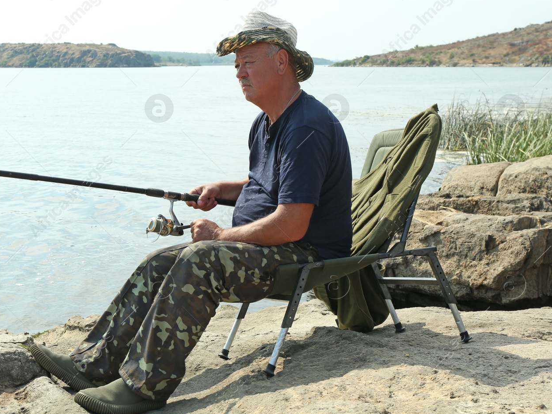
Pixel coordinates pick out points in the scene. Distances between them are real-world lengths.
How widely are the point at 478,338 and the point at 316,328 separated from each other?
38.8 inches

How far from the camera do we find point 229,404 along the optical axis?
281 cm

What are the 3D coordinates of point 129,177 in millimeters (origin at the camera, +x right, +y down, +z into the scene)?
(-2973, -593, 12090)

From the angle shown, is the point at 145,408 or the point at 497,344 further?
the point at 497,344

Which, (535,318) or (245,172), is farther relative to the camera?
(245,172)

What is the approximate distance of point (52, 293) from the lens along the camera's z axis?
6363 mm

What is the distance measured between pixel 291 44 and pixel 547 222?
123 inches

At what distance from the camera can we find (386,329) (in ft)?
13.1

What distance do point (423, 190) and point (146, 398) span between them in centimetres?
841

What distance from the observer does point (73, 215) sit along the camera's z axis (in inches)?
376

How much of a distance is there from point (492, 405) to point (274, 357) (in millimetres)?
1068

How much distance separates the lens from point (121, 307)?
313 centimetres

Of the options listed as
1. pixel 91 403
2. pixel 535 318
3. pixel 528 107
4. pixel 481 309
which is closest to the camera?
pixel 91 403

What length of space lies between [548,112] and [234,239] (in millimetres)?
10034

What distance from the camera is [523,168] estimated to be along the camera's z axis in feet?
22.3

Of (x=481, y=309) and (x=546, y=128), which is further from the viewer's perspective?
(x=546, y=128)

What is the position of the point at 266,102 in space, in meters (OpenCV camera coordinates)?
(-0.05, -0.59, 3.41)

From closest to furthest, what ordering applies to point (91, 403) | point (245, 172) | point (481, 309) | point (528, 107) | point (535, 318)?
point (91, 403)
point (535, 318)
point (481, 309)
point (245, 172)
point (528, 107)

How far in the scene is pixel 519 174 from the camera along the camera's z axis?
6739 millimetres

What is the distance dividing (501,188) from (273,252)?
4496 mm

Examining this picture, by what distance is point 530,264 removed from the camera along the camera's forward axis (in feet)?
16.0

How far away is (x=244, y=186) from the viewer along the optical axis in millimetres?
3562

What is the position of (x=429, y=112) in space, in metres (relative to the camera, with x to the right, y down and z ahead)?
(0.95, -0.59, 3.80)
